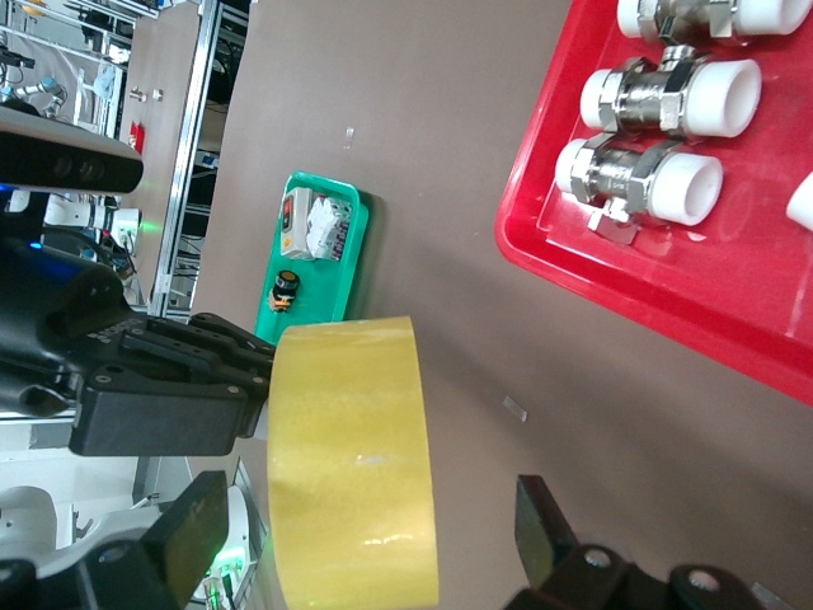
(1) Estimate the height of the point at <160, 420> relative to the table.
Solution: roughly 11.4 inches
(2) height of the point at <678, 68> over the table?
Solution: roughly 2.0 inches
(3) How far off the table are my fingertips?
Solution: roughly 9.4 inches
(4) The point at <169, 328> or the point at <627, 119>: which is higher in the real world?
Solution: the point at <169, 328>
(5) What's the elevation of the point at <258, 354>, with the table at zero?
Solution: roughly 9.7 inches
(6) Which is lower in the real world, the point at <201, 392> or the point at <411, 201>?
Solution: the point at <411, 201>
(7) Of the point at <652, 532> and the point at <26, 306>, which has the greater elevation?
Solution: the point at <26, 306>
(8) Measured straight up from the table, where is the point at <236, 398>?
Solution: roughly 10.3 inches
